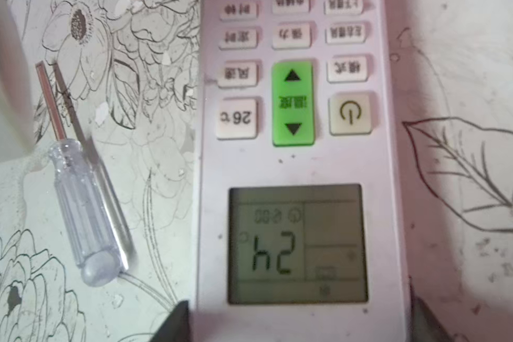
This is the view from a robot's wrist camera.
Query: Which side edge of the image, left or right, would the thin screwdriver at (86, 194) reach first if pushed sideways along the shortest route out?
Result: left
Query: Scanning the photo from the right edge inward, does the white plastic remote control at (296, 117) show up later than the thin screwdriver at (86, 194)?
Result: no
